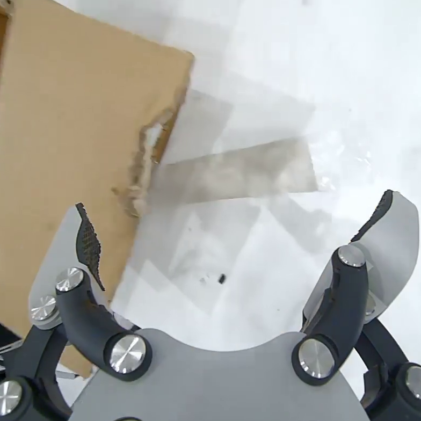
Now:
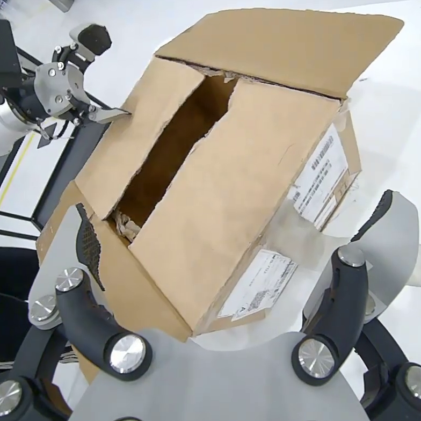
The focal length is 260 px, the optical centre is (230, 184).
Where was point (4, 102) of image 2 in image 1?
out of view
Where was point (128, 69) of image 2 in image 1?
hidden
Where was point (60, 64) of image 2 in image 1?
out of view
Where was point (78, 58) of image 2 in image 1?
out of view
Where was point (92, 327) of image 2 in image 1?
on the gripper
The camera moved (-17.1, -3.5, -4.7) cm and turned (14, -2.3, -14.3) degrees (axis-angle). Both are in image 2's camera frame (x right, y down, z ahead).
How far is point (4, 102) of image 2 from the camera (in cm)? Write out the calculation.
Same point in image 1: out of view, so can't triangulate
Depth by eye ≈ 34.0 cm
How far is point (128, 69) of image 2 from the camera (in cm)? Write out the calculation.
Same point in image 1: hidden, so can't triangulate
Depth by eye ≈ 225.4 cm
